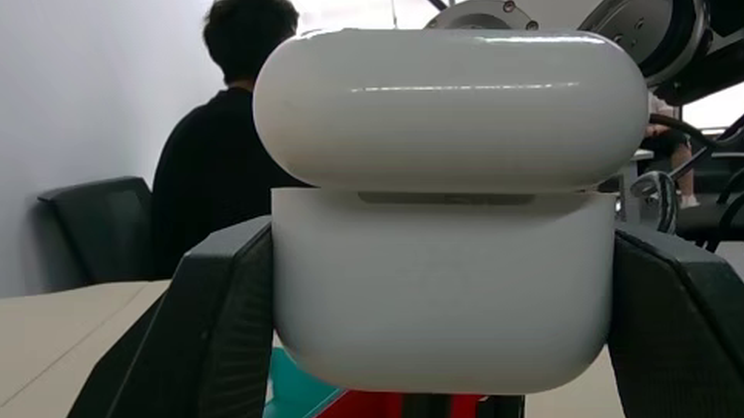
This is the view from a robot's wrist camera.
the lid at pixel (449,110) real width: 0.9 in
the lid at pixel (449,110) overall length: 2.1 in
depth at the lid at pixel (449,110): 3.0 in
